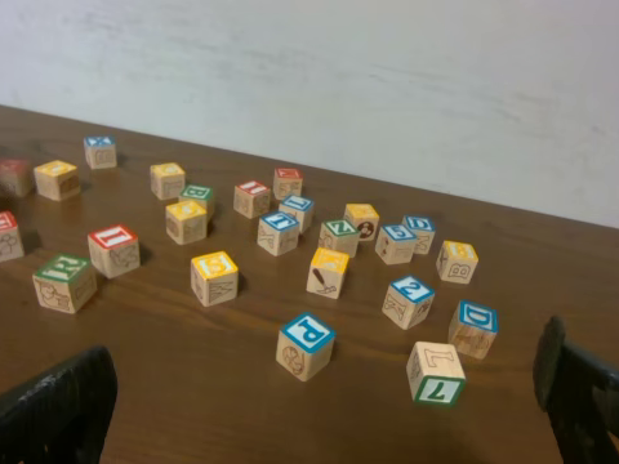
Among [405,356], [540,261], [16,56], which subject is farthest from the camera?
[16,56]

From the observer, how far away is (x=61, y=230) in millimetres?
408

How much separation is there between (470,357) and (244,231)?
0.836ft

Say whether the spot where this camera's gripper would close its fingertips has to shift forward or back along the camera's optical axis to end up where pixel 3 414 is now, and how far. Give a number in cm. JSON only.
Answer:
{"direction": "back", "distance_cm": 3.1}

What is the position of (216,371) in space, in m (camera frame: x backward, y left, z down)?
(-0.296, 0.065, 0.098)

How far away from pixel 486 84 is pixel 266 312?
416mm

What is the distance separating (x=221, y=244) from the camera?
427mm

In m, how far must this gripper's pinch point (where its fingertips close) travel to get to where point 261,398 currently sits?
0.207

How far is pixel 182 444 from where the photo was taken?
0.250m

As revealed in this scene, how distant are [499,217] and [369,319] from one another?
31.8 cm

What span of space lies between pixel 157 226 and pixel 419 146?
36.8 cm

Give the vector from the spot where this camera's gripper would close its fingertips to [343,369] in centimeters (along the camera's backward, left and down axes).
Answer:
(-21.9, -2.3, 6.9)

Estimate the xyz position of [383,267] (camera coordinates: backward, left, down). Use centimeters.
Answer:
(-43.3, -7.7, 3.7)

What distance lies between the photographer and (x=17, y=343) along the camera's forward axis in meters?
0.294

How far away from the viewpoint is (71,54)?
23.79 inches

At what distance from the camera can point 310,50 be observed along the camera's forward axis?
1.808 feet

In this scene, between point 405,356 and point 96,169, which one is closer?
point 405,356

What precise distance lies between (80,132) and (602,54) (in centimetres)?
70.5

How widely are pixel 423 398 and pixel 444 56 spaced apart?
0.426m

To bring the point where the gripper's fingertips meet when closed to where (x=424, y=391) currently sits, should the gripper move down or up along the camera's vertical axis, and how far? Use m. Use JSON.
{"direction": "down", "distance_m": 0.077}

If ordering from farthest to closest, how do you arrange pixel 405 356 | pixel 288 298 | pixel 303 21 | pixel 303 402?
1. pixel 303 21
2. pixel 288 298
3. pixel 405 356
4. pixel 303 402

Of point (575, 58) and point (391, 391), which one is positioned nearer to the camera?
point (391, 391)

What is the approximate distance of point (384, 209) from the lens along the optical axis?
546mm

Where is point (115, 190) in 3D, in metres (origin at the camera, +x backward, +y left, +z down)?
(-0.487, 0.223, -0.048)

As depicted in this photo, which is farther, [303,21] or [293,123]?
[293,123]

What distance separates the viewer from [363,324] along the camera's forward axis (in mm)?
359

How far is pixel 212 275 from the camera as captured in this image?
1.101ft
